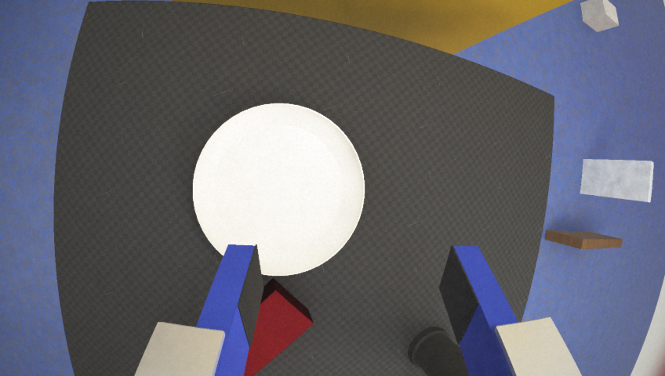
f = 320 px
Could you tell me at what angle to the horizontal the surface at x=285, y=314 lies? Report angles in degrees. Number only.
0

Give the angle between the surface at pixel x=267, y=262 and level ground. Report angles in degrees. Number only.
33

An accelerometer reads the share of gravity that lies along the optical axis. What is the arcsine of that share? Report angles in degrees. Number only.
76

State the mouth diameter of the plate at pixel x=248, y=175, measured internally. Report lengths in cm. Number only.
24.0

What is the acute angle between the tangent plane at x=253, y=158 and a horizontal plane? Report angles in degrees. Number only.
0

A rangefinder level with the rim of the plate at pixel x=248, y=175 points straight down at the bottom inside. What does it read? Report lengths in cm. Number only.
2.5

